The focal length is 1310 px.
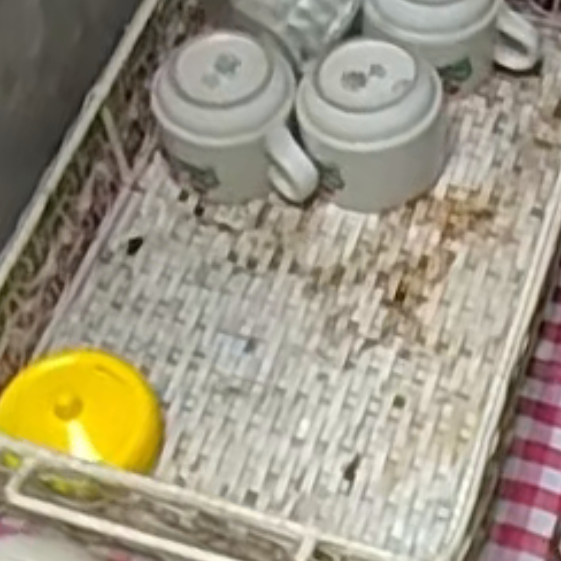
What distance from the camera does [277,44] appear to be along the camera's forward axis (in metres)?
0.748

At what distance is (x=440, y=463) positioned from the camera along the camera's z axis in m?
0.642

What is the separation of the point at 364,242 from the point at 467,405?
11.2cm

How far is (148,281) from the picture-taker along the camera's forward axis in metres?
0.715

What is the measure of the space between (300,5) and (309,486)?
273 mm

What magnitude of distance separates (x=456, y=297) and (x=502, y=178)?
86mm

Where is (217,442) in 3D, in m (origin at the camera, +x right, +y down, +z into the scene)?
(-0.032, 0.082, 0.657)

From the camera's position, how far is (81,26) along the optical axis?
0.701 m

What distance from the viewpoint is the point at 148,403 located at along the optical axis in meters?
0.650

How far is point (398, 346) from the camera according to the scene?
67.9cm

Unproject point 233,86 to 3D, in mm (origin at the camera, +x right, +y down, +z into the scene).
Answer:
(-25, -104, 709)

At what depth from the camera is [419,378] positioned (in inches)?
26.27

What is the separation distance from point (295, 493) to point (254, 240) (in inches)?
6.09

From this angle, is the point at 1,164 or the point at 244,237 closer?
the point at 1,164

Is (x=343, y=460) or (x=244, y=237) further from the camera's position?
(x=244, y=237)

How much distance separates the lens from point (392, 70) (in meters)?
0.696

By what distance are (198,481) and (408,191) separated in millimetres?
202

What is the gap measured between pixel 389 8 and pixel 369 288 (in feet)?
0.519

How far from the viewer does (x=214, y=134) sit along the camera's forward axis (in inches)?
27.73

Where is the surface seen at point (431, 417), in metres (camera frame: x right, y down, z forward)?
(0.076, 0.069, 0.656)
